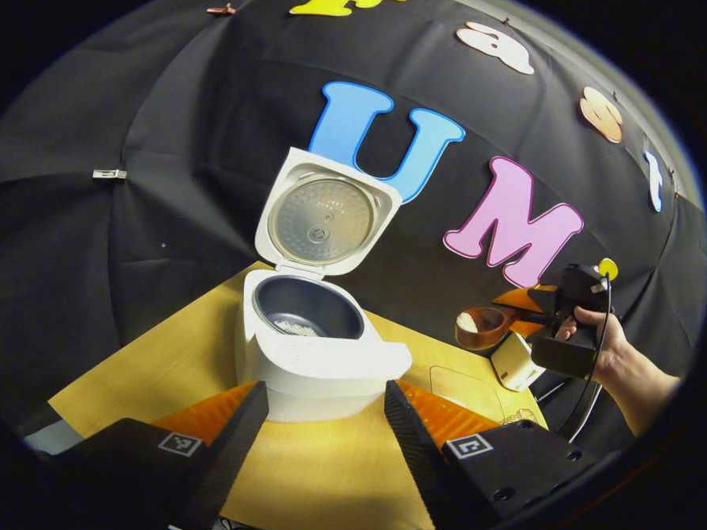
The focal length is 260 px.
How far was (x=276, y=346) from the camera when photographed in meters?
0.251

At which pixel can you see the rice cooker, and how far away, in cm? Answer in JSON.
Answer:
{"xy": [317, 361], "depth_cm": 25.9}

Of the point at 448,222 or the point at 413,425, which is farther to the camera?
the point at 448,222

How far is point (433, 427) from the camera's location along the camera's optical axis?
8.8 centimetres

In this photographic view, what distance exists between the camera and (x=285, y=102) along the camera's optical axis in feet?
1.557

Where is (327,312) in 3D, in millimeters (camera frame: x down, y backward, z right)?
(112, -516, -54)

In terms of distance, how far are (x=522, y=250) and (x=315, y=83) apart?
69.8 cm

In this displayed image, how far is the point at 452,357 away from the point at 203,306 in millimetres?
751

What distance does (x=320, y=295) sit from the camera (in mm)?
515

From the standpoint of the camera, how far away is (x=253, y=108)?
0.485 metres

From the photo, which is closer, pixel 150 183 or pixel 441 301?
pixel 150 183

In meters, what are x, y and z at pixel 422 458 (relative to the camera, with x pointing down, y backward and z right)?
(0.089, -0.073, 0.031)

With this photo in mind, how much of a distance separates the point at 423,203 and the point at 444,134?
0.195 meters

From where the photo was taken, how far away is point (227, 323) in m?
0.478

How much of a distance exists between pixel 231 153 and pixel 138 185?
10.90 inches

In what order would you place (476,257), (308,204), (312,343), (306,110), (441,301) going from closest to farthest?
(312,343)
(308,204)
(306,110)
(476,257)
(441,301)

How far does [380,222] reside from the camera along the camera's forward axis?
0.497m

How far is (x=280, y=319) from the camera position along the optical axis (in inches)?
19.76
